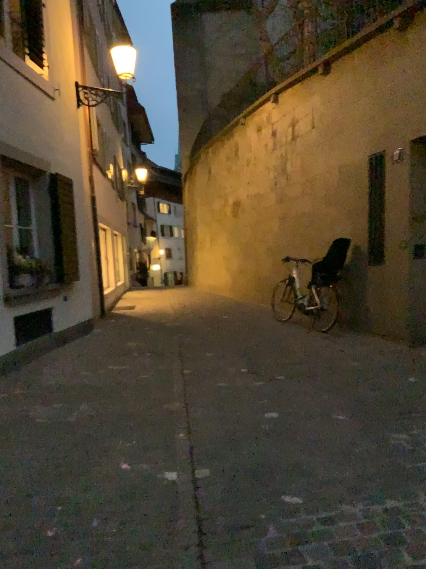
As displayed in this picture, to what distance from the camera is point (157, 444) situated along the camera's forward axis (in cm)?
321

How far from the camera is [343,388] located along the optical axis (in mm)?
4113

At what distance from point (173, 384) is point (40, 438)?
4.92 feet

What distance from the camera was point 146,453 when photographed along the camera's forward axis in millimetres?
3076

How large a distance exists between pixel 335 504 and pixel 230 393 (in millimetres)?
1959

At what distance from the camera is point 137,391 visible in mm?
4320

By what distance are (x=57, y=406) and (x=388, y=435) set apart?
2.55 m

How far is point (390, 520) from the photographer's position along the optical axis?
2191 mm

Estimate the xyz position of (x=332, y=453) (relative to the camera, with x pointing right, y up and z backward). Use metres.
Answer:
(0.74, -1.07, -2.89)

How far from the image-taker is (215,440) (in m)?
3.25

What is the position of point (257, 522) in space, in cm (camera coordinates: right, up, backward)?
(22, -116, -226)

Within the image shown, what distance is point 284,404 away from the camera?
12.6ft

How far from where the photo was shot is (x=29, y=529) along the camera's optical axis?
7.32 feet

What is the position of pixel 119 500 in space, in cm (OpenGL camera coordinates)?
(-49, -118, -251)

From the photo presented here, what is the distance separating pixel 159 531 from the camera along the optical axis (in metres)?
2.22
